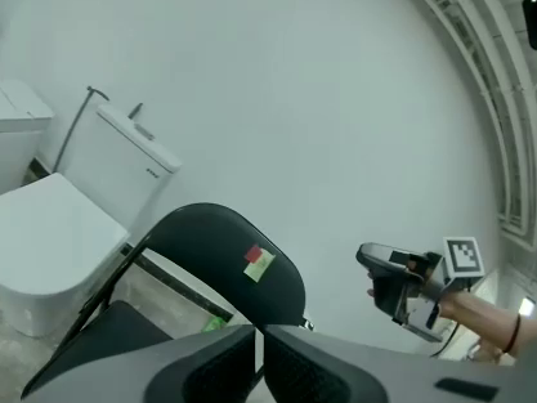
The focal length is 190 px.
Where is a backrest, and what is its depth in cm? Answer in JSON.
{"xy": [207, 238], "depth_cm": 45.2}
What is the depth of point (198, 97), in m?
0.824
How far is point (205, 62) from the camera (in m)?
0.763
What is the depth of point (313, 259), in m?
1.191
